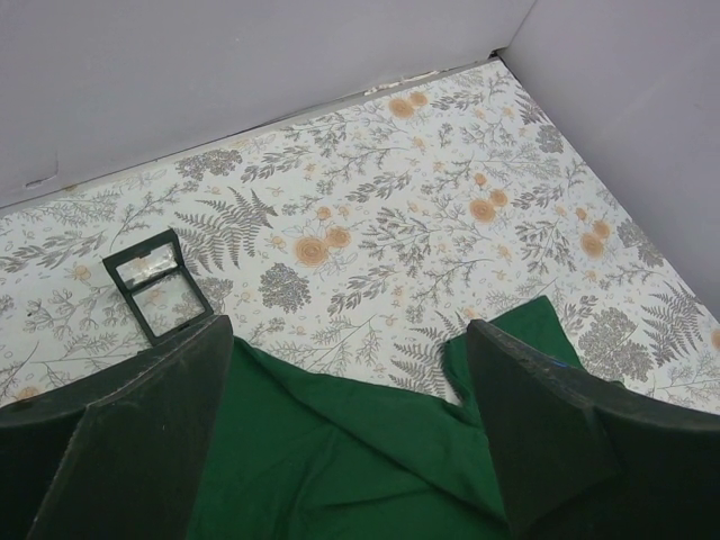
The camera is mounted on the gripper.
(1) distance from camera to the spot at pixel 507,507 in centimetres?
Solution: It's 11.1 cm away.
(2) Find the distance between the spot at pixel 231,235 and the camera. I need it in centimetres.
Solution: Depth: 52.3 cm.
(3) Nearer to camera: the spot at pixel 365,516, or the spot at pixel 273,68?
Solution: Should be the spot at pixel 365,516.
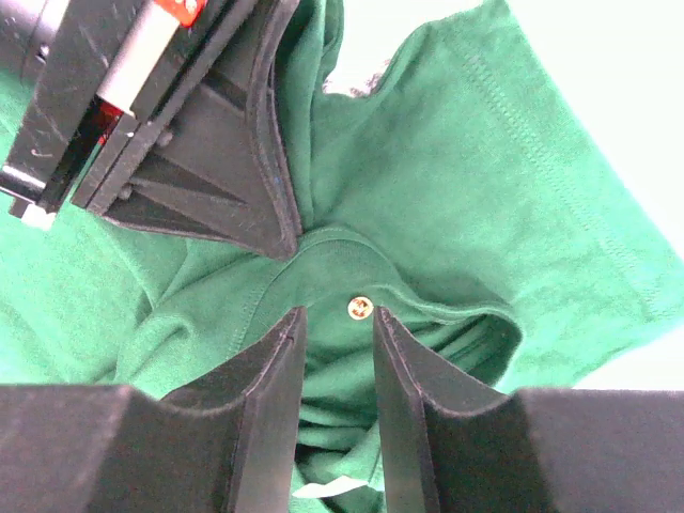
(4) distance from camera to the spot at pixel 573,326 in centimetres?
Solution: It's 21.4 cm away.
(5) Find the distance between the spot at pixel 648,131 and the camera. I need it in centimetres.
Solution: Depth: 17.8 cm.
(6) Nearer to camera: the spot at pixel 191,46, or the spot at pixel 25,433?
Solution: Should be the spot at pixel 25,433.
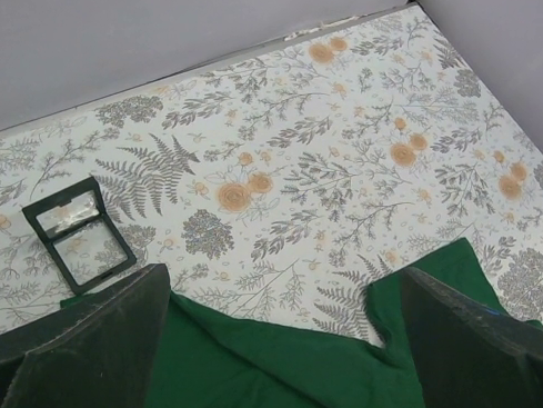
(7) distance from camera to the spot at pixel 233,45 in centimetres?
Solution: It's 64.0 cm away.
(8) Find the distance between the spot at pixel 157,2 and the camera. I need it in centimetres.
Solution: Depth: 50.7 cm.
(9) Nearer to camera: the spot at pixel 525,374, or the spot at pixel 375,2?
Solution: Should be the spot at pixel 525,374.
